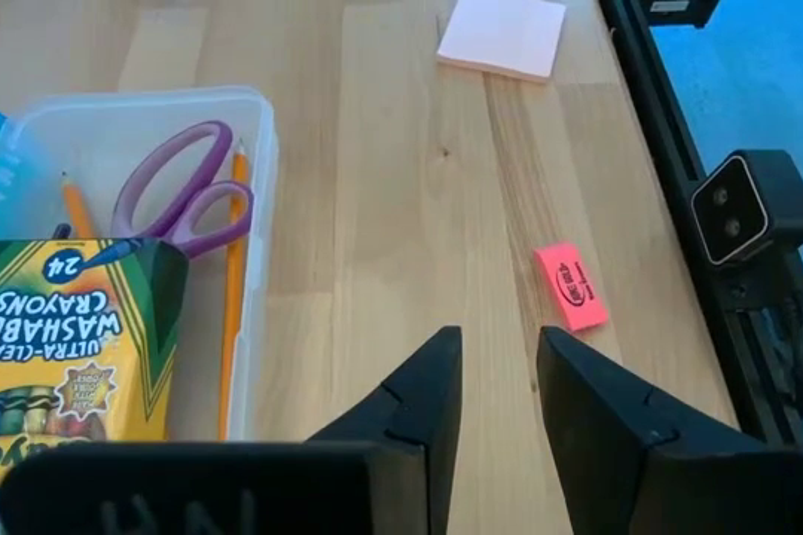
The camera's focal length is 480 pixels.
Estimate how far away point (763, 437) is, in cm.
21.7
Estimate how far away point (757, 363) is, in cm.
23.2
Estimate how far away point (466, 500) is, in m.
0.204
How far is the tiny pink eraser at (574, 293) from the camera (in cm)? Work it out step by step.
True span ≈ 4.6 cm
Opposite edges: (552, 245), (590, 326)
Span in the image = sqrt((590 - 552)^2 + (326 - 245)^2) = 89 px
Depth = focal length * true span / span in the image = 480 * 4.6 / 89 = 24.8 cm
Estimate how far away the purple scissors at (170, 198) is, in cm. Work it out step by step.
True span ≈ 5.8 cm
Opposite edges: (114, 218), (224, 181)
Span in the image = sqrt((224 - 114)^2 + (218 - 181)^2) = 116 px
Depth = focal length * true span / span in the image = 480 * 5.8 / 116 = 24.0 cm
